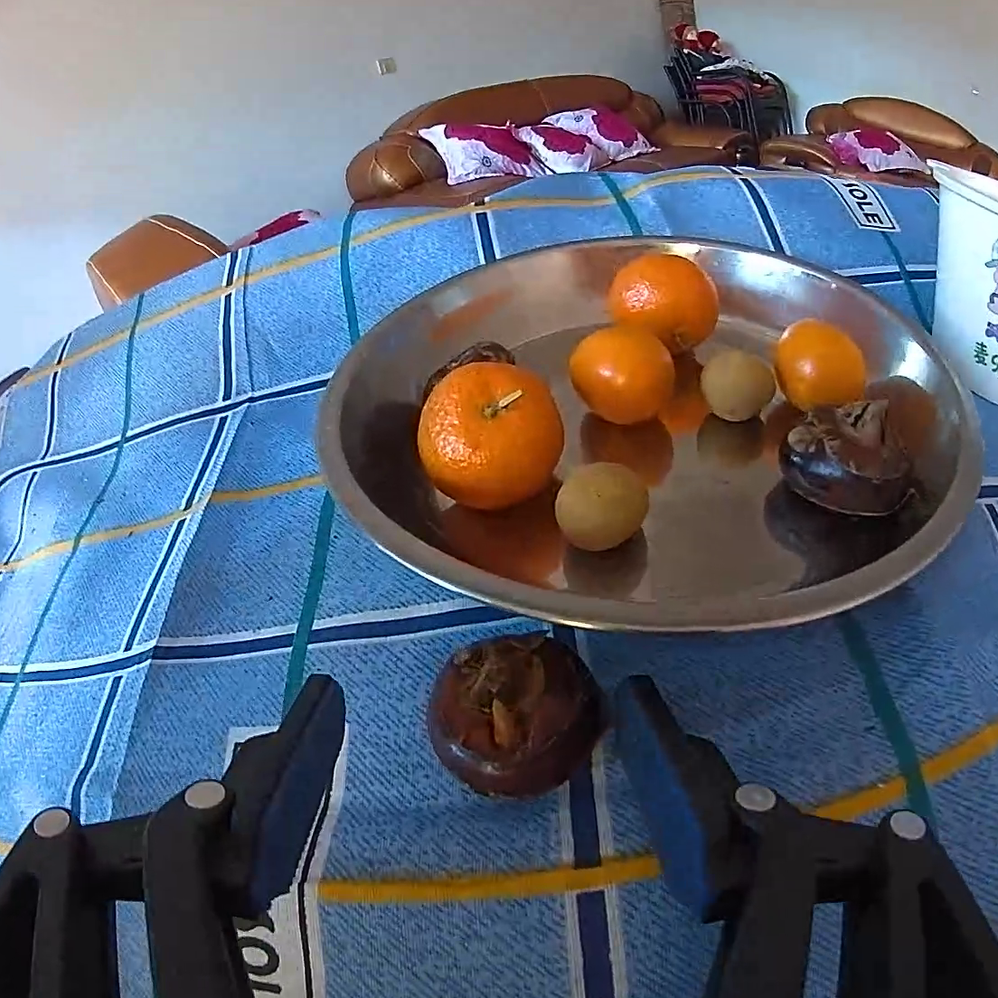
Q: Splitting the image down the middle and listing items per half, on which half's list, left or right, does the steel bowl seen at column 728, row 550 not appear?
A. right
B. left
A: B
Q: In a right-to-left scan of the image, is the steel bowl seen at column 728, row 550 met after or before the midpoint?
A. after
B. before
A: B
